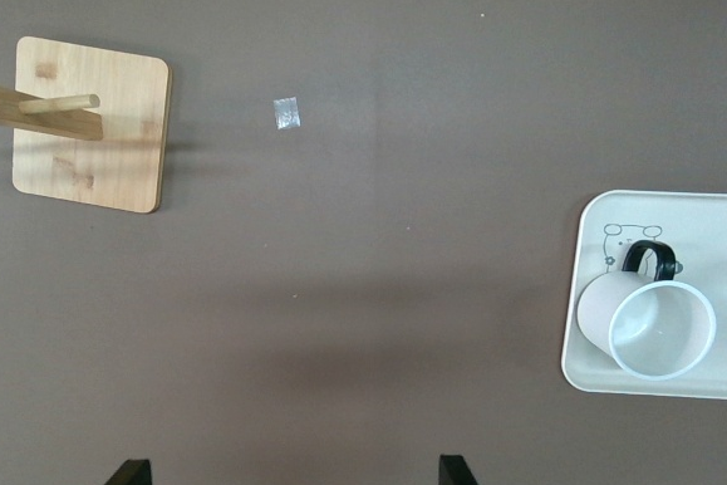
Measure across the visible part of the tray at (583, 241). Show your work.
True span ≈ 22.2 cm
Opposite edges: (642, 393), (650, 191)
Span in pixels = √((650 − 642)² + (393 − 191)²) = 202 px
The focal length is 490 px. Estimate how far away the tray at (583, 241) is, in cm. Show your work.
Depth = focal length × true span ÷ span in pixels = 490 × 22.2 ÷ 202 = 53.9 cm
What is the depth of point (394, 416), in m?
0.562
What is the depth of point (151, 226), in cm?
53.7
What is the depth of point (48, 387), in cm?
58.1
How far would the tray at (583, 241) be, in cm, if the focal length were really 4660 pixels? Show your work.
Depth = focal length × true span ÷ span in pixels = 4660 × 22.2 ÷ 202 = 512.1 cm
